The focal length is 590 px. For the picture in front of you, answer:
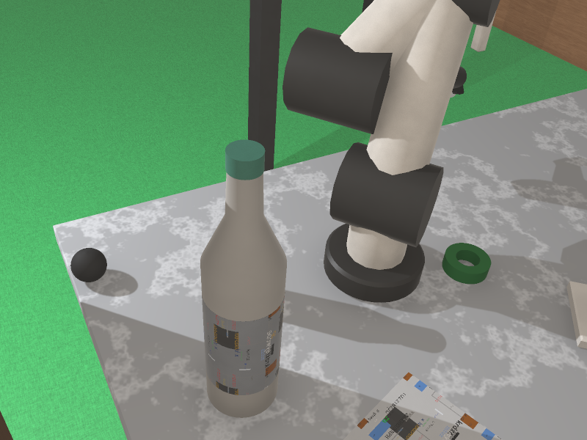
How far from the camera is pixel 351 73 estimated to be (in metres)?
0.633

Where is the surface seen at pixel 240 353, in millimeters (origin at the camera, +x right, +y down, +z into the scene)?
(-49, 122, 538)

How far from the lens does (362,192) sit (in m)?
0.669

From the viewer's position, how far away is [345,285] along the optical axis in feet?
2.418

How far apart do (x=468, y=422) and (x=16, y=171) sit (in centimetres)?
202.8

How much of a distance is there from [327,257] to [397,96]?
0.224 m

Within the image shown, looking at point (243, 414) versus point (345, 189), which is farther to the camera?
point (345, 189)

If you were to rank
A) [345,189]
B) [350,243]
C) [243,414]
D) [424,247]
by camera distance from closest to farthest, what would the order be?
[243,414] → [345,189] → [350,243] → [424,247]

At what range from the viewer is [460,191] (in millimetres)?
938

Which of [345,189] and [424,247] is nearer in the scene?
[345,189]

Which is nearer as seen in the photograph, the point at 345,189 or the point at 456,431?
the point at 456,431

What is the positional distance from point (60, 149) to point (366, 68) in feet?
6.445

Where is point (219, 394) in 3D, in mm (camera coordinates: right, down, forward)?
(-75, 175, 590)

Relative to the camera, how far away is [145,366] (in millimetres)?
647

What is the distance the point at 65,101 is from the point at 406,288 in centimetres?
228.5

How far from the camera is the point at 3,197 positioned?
2.069m

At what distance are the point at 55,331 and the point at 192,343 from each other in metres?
1.116

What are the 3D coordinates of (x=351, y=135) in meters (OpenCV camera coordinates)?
(0.248, -0.366, 2.541)

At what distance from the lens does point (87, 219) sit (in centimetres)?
83.0

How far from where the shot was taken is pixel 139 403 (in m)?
0.611

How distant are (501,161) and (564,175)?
4.11 inches

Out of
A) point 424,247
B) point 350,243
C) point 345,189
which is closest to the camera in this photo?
point 345,189

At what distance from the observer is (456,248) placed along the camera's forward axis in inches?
31.59
